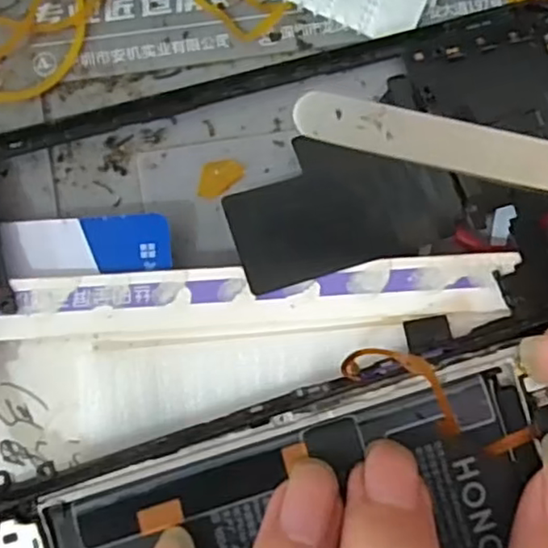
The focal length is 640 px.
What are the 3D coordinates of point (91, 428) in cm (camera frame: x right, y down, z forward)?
(-3.9, 3.3, 13.7)

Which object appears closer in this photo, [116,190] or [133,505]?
[133,505]

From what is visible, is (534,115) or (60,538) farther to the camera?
(534,115)

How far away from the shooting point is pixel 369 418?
0.457 ft

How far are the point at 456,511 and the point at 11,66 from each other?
0.143m

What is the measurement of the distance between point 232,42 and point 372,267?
6.6cm

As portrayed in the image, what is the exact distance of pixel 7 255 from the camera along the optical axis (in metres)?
0.138

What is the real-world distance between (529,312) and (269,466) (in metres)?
0.068

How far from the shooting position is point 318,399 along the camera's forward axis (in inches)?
5.47

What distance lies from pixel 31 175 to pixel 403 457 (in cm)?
10.4

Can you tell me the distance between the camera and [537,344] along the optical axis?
0.140 m

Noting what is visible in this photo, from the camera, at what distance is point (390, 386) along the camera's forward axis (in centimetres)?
14.1

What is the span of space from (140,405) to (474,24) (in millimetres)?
125

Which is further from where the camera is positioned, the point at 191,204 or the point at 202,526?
the point at 191,204

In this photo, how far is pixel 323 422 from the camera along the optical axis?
13.8 centimetres

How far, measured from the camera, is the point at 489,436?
0.142m

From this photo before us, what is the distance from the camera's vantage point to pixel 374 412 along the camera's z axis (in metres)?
0.140

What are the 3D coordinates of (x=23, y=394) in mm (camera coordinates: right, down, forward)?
(-55, 26, 139)

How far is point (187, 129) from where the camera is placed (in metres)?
0.155

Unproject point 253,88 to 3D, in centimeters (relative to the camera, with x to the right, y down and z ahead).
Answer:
(-0.5, -4.5, 15.2)

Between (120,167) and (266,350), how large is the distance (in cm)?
5.6
